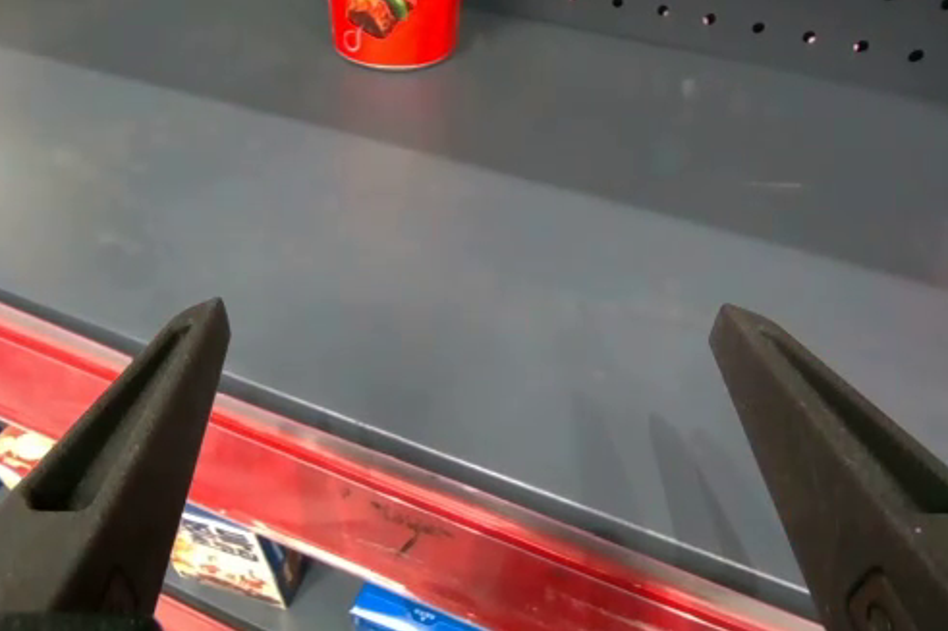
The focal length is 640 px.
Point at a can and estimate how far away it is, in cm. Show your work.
Location: (396, 29)
Opposite edges: (333, 31), (456, 31)
Span in pixels = 456 - 333 = 123 px
Real span ~ 5.8 cm
Depth = focal length * real span / span in pixels = 640 * 5.8 / 123 = 30.2 cm
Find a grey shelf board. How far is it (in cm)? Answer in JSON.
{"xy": [474, 228], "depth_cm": 23.5}
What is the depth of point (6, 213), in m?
0.233
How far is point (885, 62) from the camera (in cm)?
30.2
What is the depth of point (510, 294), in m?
0.216
